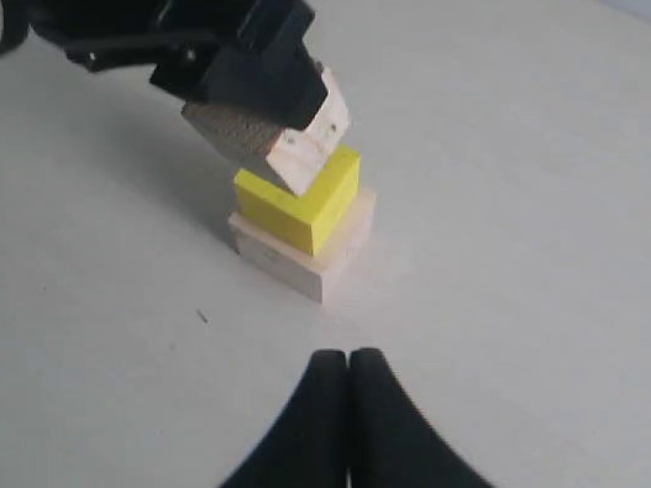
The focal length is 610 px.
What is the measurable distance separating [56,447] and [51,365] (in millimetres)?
62

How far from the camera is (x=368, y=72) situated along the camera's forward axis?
23.12 inches

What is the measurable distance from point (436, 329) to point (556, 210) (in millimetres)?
153

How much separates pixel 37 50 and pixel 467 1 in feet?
1.414

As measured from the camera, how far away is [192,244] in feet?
1.705

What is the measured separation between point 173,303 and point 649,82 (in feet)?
1.597

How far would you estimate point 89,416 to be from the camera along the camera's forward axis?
469 millimetres

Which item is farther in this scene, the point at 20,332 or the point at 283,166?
the point at 20,332

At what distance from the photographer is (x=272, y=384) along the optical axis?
0.475m

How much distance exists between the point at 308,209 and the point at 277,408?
6.82 inches

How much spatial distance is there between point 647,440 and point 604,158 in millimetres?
242

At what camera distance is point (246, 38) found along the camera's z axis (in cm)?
20.6

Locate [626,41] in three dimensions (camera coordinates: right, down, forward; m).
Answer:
(0.300, -0.202, 0.599)

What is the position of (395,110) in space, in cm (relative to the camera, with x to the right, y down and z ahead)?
(6.7, -12.6, 57.0)

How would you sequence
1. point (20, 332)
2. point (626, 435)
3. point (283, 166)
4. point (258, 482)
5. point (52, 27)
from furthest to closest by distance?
point (20, 332) → point (626, 435) → point (283, 166) → point (52, 27) → point (258, 482)

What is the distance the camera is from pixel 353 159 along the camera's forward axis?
39.3cm

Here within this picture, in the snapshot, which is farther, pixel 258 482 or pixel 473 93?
pixel 473 93

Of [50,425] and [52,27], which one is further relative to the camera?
[50,425]

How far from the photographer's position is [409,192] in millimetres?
537

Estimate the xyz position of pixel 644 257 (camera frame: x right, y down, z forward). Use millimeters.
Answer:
(268, 11, 511)

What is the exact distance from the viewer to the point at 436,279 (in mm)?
505

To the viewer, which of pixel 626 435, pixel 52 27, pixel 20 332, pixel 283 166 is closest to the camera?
pixel 52 27

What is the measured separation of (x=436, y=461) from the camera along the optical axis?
0.077 meters
